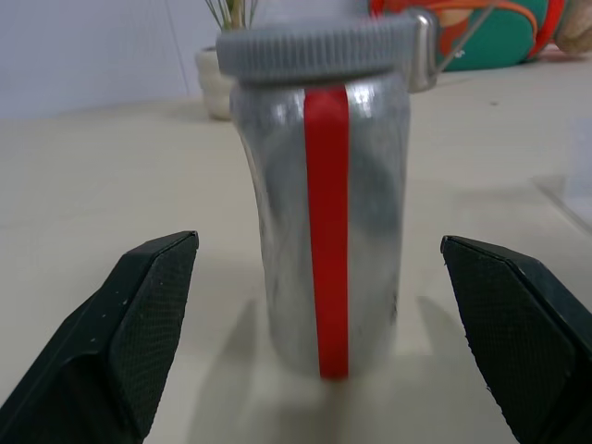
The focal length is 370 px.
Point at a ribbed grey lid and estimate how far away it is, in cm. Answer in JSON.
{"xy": [339, 48], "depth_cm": 7.2}
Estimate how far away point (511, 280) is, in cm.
7.1
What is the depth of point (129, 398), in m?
0.06
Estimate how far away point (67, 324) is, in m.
0.06
